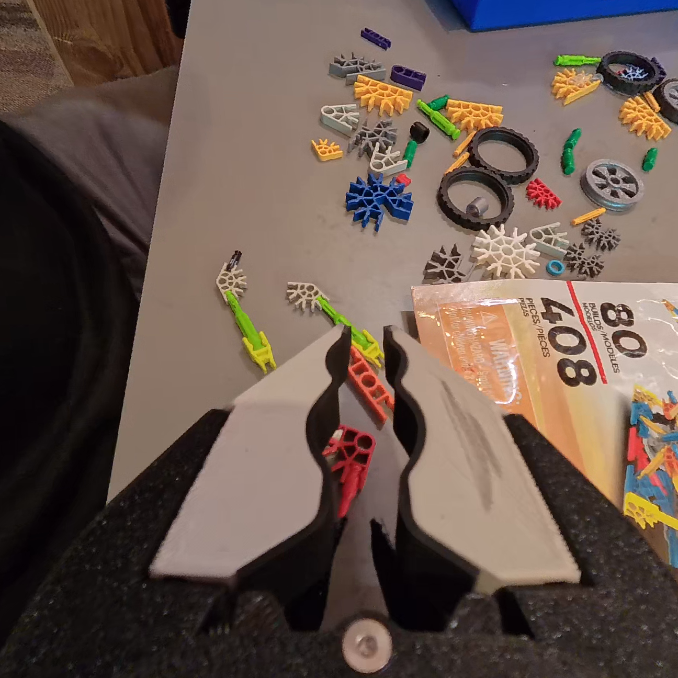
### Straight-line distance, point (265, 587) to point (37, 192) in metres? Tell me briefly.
Around 0.250 meters.

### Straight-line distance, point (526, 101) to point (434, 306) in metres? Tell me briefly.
Around 0.200 meters.

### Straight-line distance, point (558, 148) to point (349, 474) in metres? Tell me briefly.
Around 0.258 meters.

